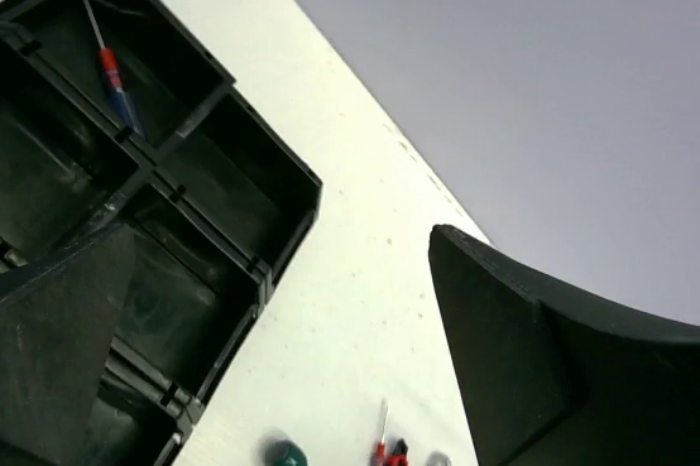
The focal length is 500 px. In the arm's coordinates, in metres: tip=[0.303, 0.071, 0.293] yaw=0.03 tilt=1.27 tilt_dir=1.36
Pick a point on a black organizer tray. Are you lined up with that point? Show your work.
Black organizer tray: at (15, 161)
Going straight down, the gripper lands at: (56, 293)
Offset right in the image ~ -0.043 m
Offset up in the image ~ 0.101 m
Image right, in the arm's axes = (cos(yaw), sin(yaw)) = (cos(0.03), sin(0.03)) = (1.000, 0.030)
Image up, in the arm's axes = (-sin(yaw), cos(yaw)) = (-0.030, 1.000)
Move = offset right * image right + offset up * image up = -0.043 * (1.000, 0.030) + 0.101 * (-0.030, 1.000) = (-0.046, 0.100) m
Target = tip + move = (0.303, 0.071) + (-0.046, 0.100) = (0.257, 0.171) m
Distance to move = sqrt((-0.046)**2 + 0.100**2) = 0.110 m
Lined up (within 0.02 m)? 0.110 >= 0.02, so no
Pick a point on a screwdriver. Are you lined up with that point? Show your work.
Screwdriver: at (120, 97)
Going straight down, the gripper lands at: (56, 293)
Offset right in the image ~ 0.027 m
Offset up in the image ~ 0.169 m
Image right, in the arm's axes = (cos(yaw), sin(yaw)) = (cos(0.03), sin(0.03)) = (1.000, 0.030)
Image up, in the arm's axes = (-sin(yaw), cos(yaw)) = (-0.030, 1.000)
Move = offset right * image right + offset up * image up = 0.027 * (1.000, 0.030) + 0.169 * (-0.030, 1.000) = (0.022, 0.170) m
Target = tip + move = (0.303, 0.071) + (0.022, 0.170) = (0.325, 0.241) m
Distance to move = sqrt(0.022**2 + 0.170**2) = 0.171 m
Lined up (within 0.02 m)? 0.171 >= 0.02, so no
